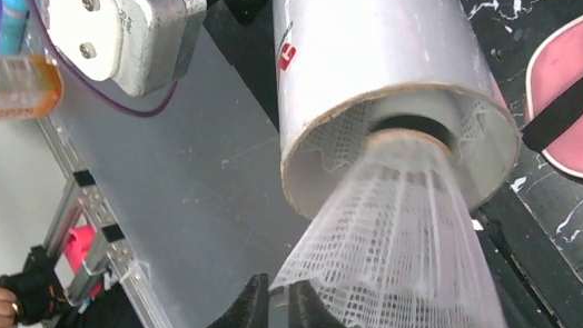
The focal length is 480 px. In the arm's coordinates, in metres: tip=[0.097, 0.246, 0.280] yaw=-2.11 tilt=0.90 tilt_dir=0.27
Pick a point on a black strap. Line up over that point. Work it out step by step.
Black strap: at (559, 115)
Going straight down, the gripper lands at: (536, 168)
Error right in the image ≈ 0.016 m
Error up in the image ≈ 0.040 m
Image right, in the arm's axes = (cos(yaw), sin(yaw)) = (cos(-2.11), sin(-2.11)) = (-0.513, -0.858)
Image up, in the arm's axes = (-sin(yaw), cos(yaw)) = (0.858, -0.513)
Move = error right × image right + error up × image up = 0.016 × (-0.513, -0.858) + 0.040 × (0.858, -0.513) = (0.026, -0.034) m
Target = tip + move = (0.097, 0.246) + (0.026, -0.034) = (0.123, 0.212) m
Distance to move = √(0.026² + (-0.034)²) = 0.043 m
Already lined up (within 0.02 m)? 0.043 ≥ 0.02, so no
